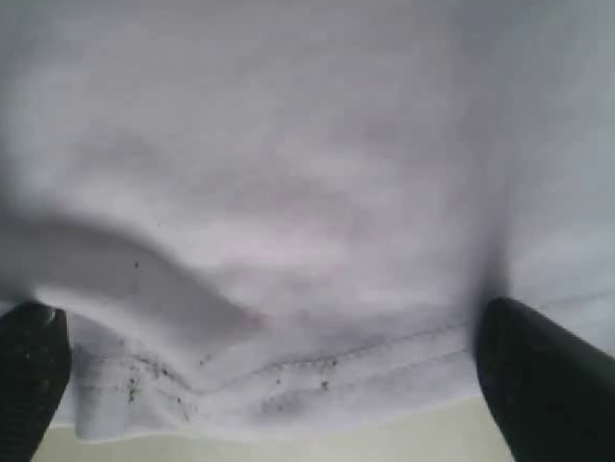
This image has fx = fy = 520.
offset from gripper axis to the hem located at (307, 380) = Right 0.8 cm, down 1.6 cm.
